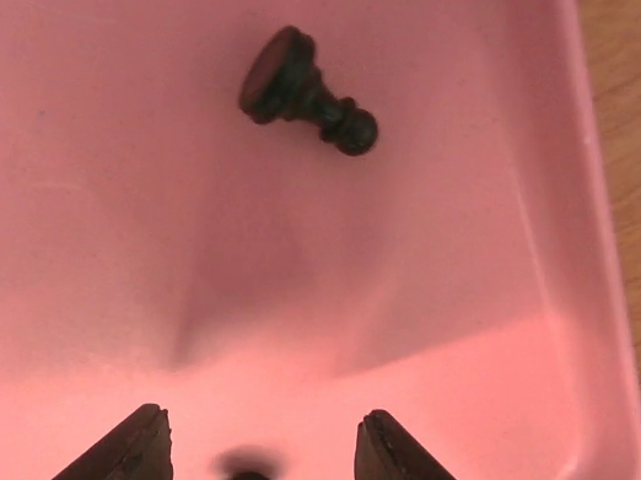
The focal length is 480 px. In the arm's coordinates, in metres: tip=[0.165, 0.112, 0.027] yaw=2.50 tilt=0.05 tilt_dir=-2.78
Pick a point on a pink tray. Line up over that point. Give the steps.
Pink tray: pixel (100, 244)
Spot straight below the gripper: (267, 382)
Offset right in the picture ≈ -0.034 m
Offset up in the picture ≈ 0.033 m
Picture right, in the arm's axes = (cos(yaw), sin(yaw)) = (cos(2.50), sin(2.50)) = (-0.801, 0.598)
Picture up, in the arm's axes = (-sin(yaw), cos(yaw)) = (-0.598, -0.801)
Move = offset right · picture right + offset up · picture up = -0.034 · (-0.801, 0.598) + 0.033 · (-0.598, -0.801) = (0.008, -0.047) m
Goal = tip + move = (0.165, 0.112) + (0.008, -0.047) = (0.173, 0.065) m
Length of the move = √(0.008² + (-0.047)²) = 0.048 m
Lined up before moving (within 0.02 m)? 0.048 ≥ 0.02, so no
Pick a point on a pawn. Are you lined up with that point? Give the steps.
Pawn: pixel (283, 85)
Spot straight below the gripper: (267, 382)
Offset right in the picture ≈ 0.002 m
Offset up in the picture ≈ 0.065 m
Picture right, in the arm's axes = (cos(yaw), sin(yaw)) = (cos(2.50), sin(2.50)) = (-0.801, 0.598)
Picture up, in the arm's axes = (-sin(yaw), cos(yaw)) = (-0.598, -0.801)
Move = offset right · picture right + offset up · picture up = 0.002 · (-0.801, 0.598) + 0.065 · (-0.598, -0.801) = (-0.040, -0.051) m
Goal = tip + move = (0.165, 0.112) + (-0.040, -0.051) = (0.125, 0.061) m
Length of the move = √((-0.040)² + (-0.051)²) = 0.065 m
Lined up (within 0.02 m)? 0.065 ≥ 0.02, so no
